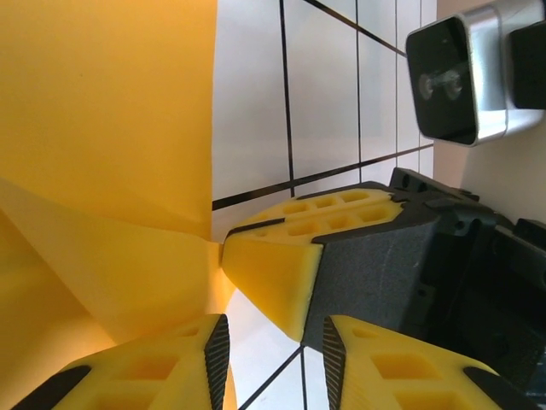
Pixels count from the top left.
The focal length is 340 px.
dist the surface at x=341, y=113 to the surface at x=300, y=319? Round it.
The distance is about 16 centimetres.

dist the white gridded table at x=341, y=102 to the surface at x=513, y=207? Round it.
The distance is about 14 centimetres.

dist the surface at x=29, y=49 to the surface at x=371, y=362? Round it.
The distance is about 11 centimetres.

